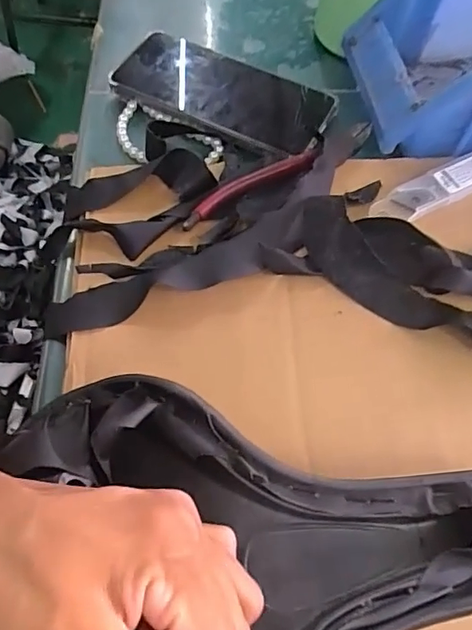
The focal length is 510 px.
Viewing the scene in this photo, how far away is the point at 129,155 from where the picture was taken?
0.369m

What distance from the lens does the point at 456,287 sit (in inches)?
12.05

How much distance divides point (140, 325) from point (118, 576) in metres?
0.168

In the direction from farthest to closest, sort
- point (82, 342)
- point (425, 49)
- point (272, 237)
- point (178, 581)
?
point (425, 49)
point (272, 237)
point (82, 342)
point (178, 581)

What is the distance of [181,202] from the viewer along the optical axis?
0.326 meters

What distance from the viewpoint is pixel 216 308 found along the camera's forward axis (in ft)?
0.995

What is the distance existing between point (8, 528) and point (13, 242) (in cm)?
103.0

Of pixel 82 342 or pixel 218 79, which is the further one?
pixel 218 79

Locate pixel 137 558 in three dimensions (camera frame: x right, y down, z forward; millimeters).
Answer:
(-29, 71, 148)

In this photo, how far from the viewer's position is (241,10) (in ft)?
1.534

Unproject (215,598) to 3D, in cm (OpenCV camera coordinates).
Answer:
(-0.7, 8.6, 15.7)

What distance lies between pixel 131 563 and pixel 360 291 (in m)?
0.213

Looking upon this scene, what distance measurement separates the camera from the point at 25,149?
1.370 m

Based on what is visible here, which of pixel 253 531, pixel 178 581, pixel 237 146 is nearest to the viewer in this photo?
pixel 178 581

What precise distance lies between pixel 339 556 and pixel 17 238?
1031 millimetres

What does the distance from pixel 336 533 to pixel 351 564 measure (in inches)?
0.48

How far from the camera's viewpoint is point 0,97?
1.519m

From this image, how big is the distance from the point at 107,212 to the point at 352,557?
0.241m

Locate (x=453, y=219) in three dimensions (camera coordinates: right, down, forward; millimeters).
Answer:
(138, -62, 347)

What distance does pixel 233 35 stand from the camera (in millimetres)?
450

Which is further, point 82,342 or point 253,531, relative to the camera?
point 82,342

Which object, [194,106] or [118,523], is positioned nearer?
[118,523]

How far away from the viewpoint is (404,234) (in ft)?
1.068
